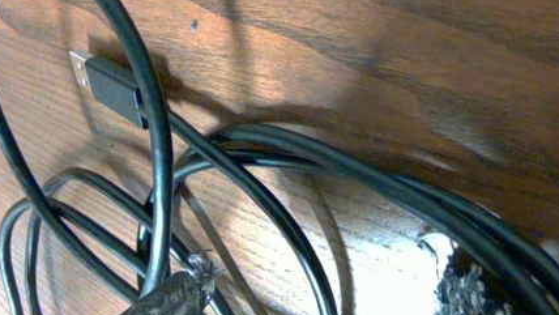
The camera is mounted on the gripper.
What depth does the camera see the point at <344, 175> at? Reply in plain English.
Looks like 9.6 cm.
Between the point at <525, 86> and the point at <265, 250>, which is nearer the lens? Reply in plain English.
Going with the point at <525, 86>.
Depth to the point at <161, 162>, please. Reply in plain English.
About 9.9 cm from the camera.
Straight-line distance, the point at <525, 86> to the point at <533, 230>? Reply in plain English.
It comes to 2.8 cm.
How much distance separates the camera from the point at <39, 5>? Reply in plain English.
Looks like 15.8 cm.
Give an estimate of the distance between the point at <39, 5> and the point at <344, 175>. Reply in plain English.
Somewhere around 13.1 cm.
